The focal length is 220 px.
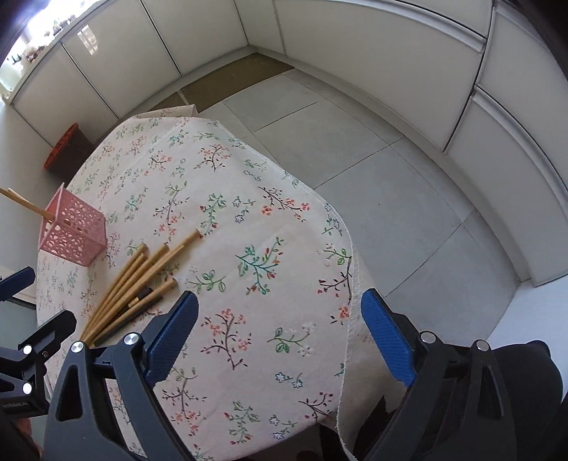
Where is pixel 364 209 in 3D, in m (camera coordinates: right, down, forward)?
(0.194, -0.058, 0.481)

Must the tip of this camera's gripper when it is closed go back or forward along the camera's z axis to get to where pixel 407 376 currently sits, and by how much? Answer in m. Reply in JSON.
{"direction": "back", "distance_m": 0.073}

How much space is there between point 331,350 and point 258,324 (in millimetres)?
66

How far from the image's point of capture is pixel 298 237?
20.4cm

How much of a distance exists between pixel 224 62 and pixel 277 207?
1.196m

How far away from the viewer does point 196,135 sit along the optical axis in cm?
29.4

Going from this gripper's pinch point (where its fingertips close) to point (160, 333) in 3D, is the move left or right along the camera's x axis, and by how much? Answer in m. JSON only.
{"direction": "left", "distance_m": 0.049}

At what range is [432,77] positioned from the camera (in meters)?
0.283

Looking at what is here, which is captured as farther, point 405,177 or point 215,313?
point 405,177

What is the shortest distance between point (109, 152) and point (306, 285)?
1.590 feet

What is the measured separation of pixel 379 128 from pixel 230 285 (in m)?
0.628

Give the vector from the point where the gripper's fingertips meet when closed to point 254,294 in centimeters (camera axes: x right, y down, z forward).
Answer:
(-2.4, 1.7, 6.1)

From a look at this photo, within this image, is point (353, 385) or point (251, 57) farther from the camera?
point (251, 57)

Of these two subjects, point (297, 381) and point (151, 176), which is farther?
point (151, 176)

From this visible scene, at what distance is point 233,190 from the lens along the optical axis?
236mm

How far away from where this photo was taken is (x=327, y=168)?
0.540m

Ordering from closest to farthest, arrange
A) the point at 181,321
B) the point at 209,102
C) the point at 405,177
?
1. the point at 181,321
2. the point at 405,177
3. the point at 209,102

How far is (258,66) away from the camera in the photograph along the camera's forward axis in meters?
0.847

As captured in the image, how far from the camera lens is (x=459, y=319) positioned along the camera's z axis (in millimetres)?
338

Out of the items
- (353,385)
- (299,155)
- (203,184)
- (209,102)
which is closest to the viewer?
(353,385)

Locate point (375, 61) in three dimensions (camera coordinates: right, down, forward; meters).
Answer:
(0.243, -0.445, 0.388)

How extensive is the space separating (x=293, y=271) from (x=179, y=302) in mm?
113

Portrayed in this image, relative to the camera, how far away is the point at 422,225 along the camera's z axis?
43.7 cm

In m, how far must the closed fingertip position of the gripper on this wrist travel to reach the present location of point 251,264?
0.078

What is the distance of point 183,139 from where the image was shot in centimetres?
29.8

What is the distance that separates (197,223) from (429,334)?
0.755 feet

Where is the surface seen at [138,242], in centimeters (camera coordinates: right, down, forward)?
(-18.4, 1.1, 24.0)
